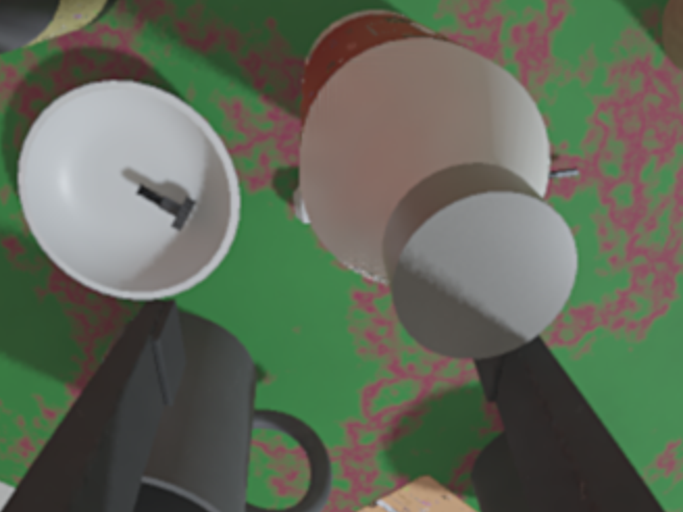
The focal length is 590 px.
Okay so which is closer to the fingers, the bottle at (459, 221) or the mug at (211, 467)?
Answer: The bottle.
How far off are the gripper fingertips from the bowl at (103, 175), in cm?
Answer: 15.6 cm.
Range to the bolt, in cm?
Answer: 23.1 cm.
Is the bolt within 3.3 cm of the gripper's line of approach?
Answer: No.
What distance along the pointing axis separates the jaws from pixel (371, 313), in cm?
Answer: 13.0 cm.
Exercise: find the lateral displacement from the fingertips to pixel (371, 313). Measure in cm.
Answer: Right by 2.1 cm.
